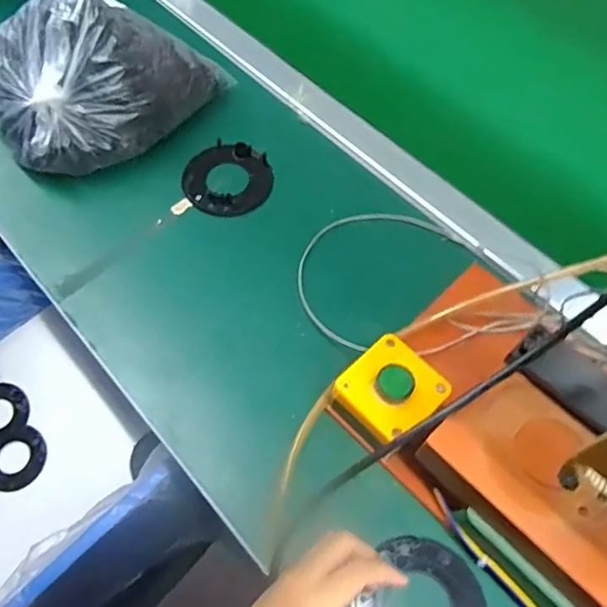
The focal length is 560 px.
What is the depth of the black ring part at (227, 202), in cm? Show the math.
Endpoints: (180, 178), (274, 178)
Real span ≈ 10.1 cm
Apparent span = 274 − 180 = 94 px
Distance = focal length × real span ÷ apparent span = 560 × 10.1 ÷ 94 = 60.2 cm
